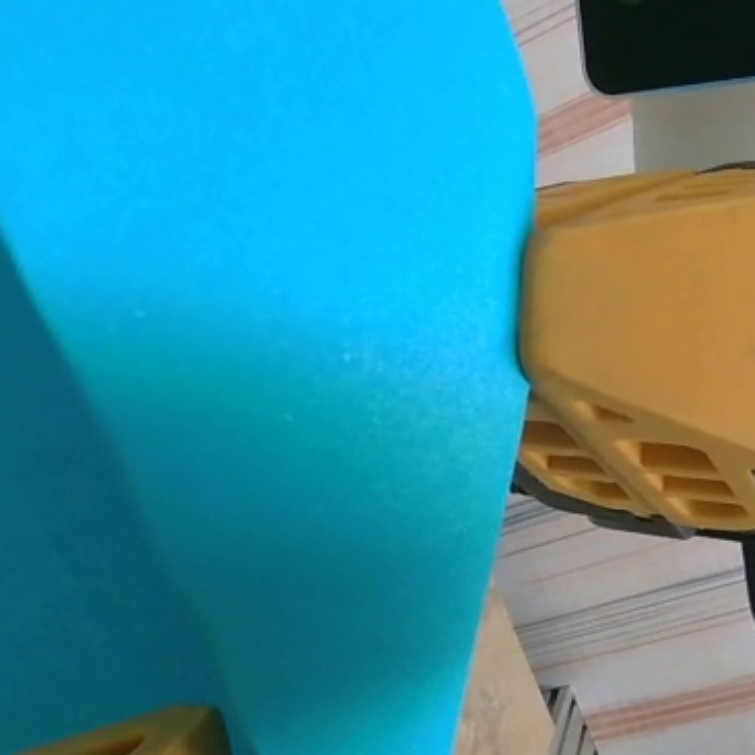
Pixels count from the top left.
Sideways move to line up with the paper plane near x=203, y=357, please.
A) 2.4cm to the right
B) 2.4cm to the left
B)
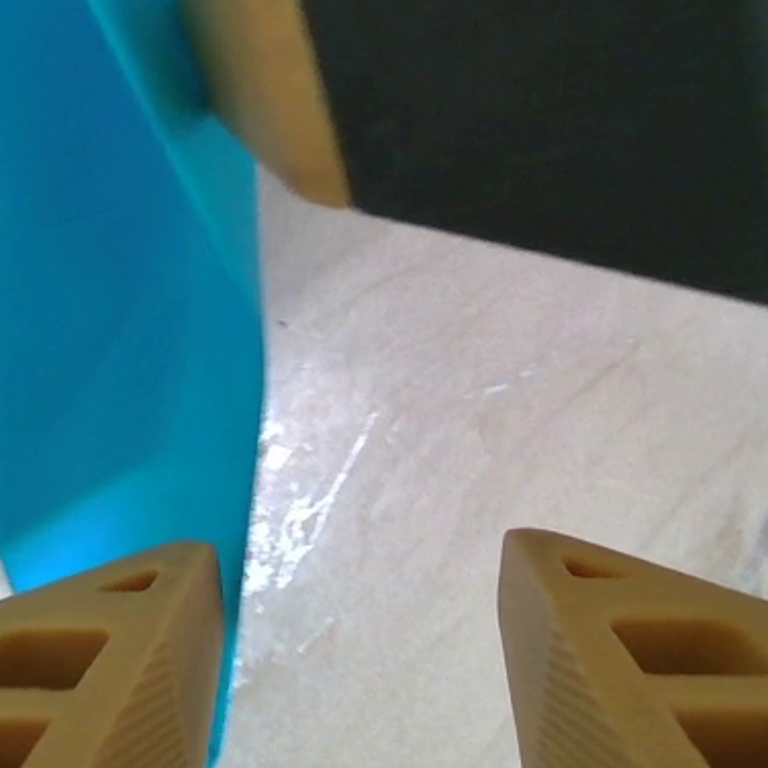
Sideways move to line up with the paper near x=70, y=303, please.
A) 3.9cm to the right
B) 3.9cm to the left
B)
